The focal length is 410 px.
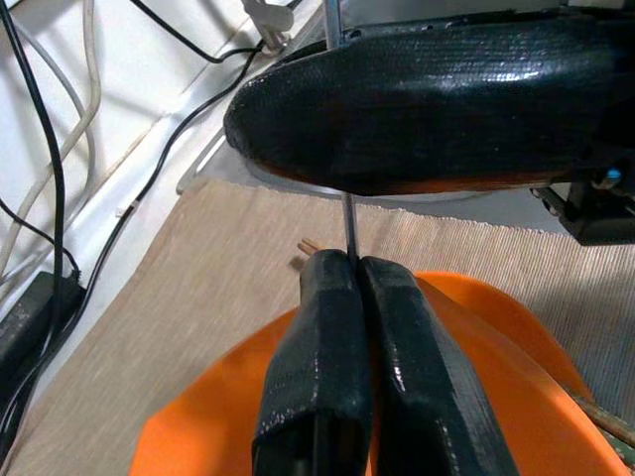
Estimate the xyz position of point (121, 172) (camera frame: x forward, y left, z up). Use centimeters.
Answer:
(47.4, 23.8, 8.0)

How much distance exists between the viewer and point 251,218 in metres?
0.355

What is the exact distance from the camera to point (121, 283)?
400 mm

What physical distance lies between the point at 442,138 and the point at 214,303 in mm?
278

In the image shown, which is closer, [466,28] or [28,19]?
[466,28]

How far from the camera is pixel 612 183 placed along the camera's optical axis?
0.080 metres

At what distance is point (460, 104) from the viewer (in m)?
0.068

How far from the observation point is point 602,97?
6.9 centimetres

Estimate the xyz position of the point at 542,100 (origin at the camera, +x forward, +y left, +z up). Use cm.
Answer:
(6.8, -3.7, 2.4)

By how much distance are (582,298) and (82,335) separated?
404mm

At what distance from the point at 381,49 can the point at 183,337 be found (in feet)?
0.961

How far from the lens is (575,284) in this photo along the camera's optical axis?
20.9cm

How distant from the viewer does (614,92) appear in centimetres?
6.9

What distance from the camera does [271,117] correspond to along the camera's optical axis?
2.86 inches

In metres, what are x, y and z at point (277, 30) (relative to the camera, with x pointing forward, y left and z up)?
(0.511, 0.057, 0.267)

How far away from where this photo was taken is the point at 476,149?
7.2 centimetres

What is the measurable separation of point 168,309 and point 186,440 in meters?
0.162

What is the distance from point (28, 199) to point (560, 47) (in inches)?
17.62

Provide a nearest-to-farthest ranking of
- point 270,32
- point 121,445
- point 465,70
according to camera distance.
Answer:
point 465,70, point 121,445, point 270,32

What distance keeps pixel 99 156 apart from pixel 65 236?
9.7 centimetres

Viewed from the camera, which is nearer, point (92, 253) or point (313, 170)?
point (313, 170)

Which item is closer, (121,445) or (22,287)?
(121,445)

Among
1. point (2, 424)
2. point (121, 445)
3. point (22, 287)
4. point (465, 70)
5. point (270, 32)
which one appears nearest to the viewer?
point (465, 70)
